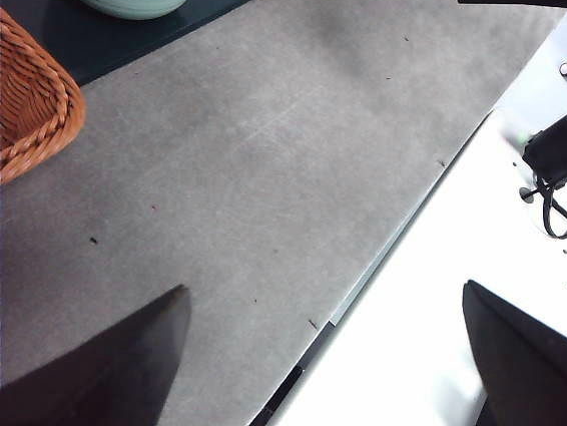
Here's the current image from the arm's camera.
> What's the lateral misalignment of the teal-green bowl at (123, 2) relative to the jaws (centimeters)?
Left: 15 centimeters
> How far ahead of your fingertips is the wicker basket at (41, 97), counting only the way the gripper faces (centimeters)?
~16 centimeters
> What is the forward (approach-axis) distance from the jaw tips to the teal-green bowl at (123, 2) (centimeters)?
~25 centimeters
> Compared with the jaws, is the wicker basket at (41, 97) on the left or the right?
Left
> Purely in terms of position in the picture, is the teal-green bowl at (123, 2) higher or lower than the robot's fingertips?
Higher
